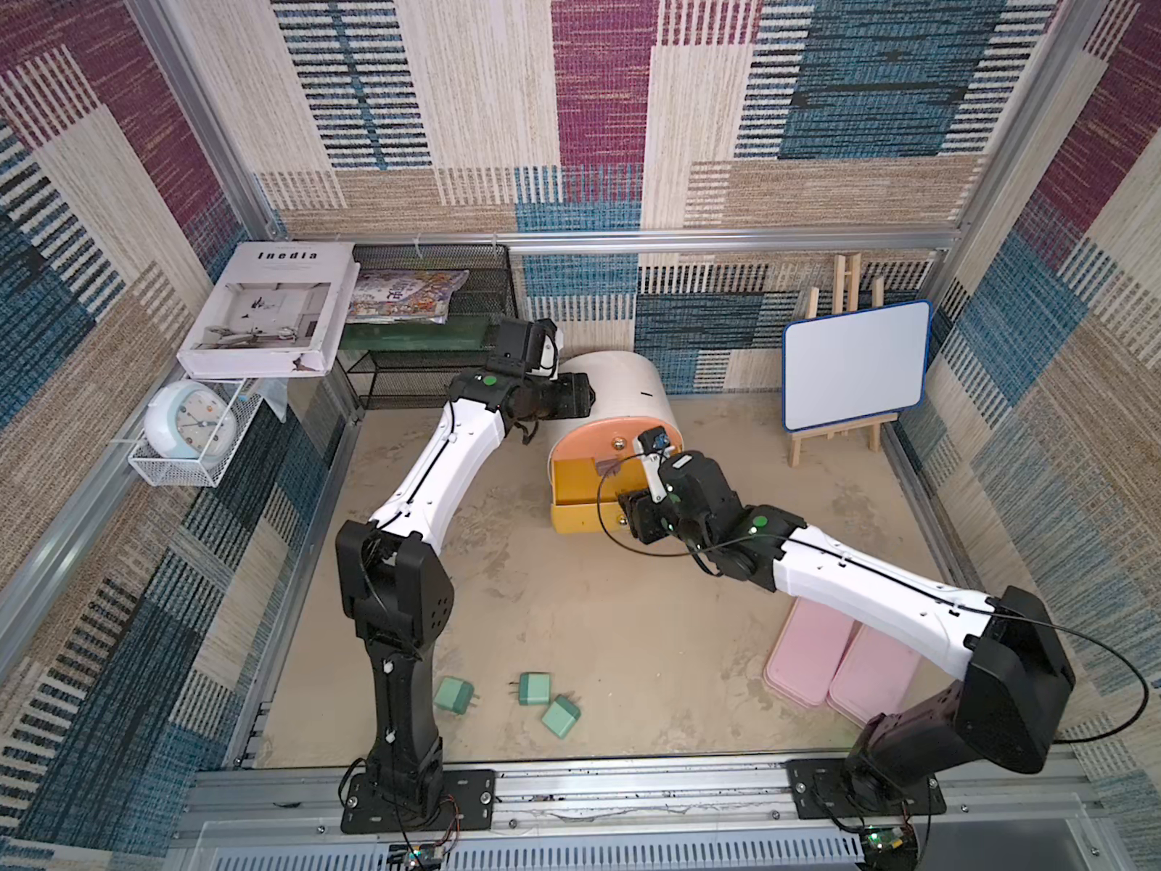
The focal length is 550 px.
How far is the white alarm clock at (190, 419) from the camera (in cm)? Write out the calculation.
Edge pixels: (190, 379), (190, 459)
True span ≈ 9.7 cm
Span in the image = 459 - 379 = 80 px
Distance = focal length · true span / span in the image = 550 · 9.7 / 80 = 66.7 cm
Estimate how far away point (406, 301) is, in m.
0.845
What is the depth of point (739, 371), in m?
1.228
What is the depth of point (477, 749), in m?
0.799
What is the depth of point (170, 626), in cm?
73.4
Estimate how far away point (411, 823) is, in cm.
69.2
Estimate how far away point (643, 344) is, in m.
1.166
